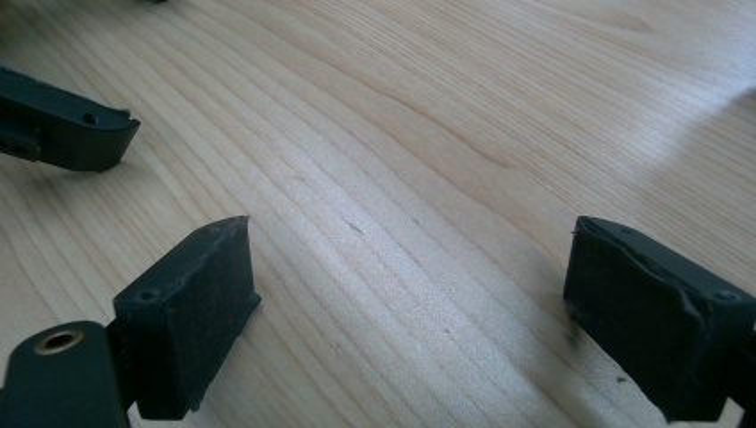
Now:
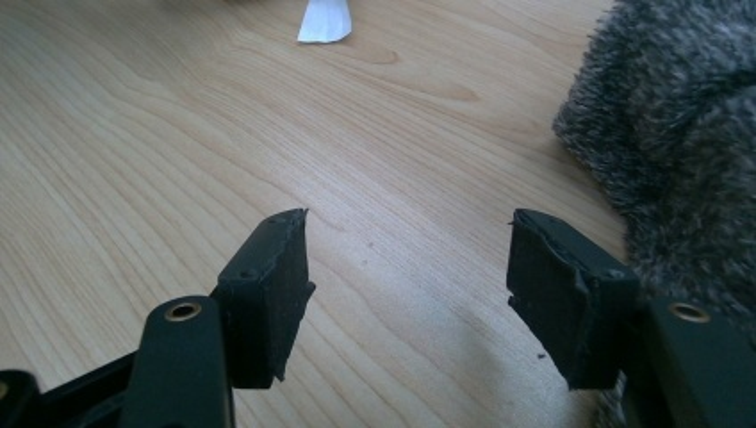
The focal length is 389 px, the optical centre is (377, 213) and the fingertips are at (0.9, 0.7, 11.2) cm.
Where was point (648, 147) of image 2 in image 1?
out of view
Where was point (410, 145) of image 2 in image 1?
[578, 74]
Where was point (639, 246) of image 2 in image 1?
out of view
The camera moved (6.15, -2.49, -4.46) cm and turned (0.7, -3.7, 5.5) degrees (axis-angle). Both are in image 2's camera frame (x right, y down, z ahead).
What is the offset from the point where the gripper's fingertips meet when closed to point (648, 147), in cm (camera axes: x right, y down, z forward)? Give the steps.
In image 1: out of view, so can't triangulate
Depth by eye ≈ 12.8 cm
Right of the camera = (x − centre x) × depth / focal length = (648 − 377) × 12.8 / 389 = 8.9 cm
Down from the camera = (y − centre y) × depth / focal length = (147 − 213) × 12.8 / 389 = -2.2 cm
Offset = (right, down, depth) − fingertips = (8.9, -2.2, 12.8) − (0.9, 0.7, 11.2) = (8.0, -2.9, 1.6) cm
Between the fingers? no
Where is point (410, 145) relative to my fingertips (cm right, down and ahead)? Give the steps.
In image 1: (578, 74)
Lens distortion: small
With the camera's turn undone = (578, 74) rotated by (-0.7, 3.7, -5.5) degrees = (595, 54)
Shift in x = 595 − 410 = 185 px
Pixels from centre = 595 − 377 = 218 px
Depth = (focal length × move right − pixels from centre × move ahead) / shift = (389 × 6.15 − 218 × (-4.46)) / 185 = (2392.35 − (-972.28)) / 185 = 3364.63 / 185 = 18.2 cm
Right of the camera = (x − centre x) × depth / focal length = (410 − 377) × 18.2 / 389 = 1.5 cm
Down from the camera = (y − centre y) × depth / focal length = (145 − 213) × 18.2 / 389 = -3.2 cm
Offset = (right, down, depth) − fingertips = (1.5, -3.2, 18.2) − (0.9, 0.7, 11.2) = (0.6, -3.9, 7.0) cm
Between the fingers? no
